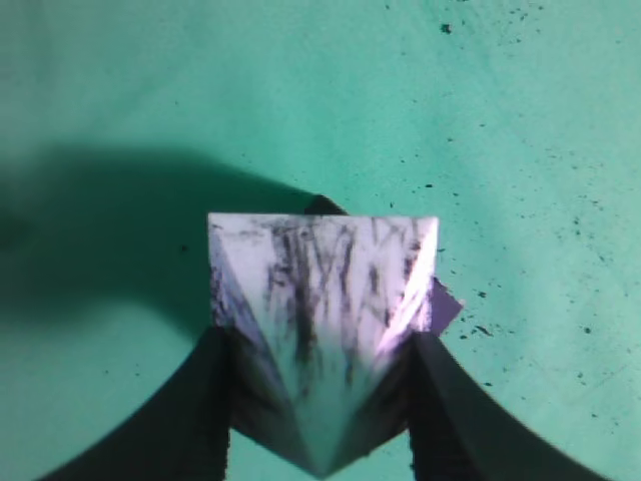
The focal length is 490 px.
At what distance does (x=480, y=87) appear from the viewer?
21.8 cm

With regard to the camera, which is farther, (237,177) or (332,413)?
(237,177)

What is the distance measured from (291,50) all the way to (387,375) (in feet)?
0.53

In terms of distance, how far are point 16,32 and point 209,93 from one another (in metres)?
0.09

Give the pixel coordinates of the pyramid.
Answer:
(321, 291)

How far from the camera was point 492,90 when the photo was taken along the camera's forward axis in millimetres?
218

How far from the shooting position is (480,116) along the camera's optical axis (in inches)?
8.60

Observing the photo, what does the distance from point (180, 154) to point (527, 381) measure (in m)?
0.19

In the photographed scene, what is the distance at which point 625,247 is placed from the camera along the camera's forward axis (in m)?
0.22

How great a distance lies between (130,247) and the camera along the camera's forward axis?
0.23 m

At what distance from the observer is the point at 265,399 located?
0.10m

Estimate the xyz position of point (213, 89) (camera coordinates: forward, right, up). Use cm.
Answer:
(22.2, -4.9, 6.0)

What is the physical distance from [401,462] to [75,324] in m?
0.18

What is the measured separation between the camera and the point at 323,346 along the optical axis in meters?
0.10

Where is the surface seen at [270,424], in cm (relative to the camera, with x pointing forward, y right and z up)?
(10.2, -1.1, -4.2)

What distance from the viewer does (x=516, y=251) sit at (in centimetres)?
21.9

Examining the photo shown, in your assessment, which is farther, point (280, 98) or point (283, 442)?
point (280, 98)
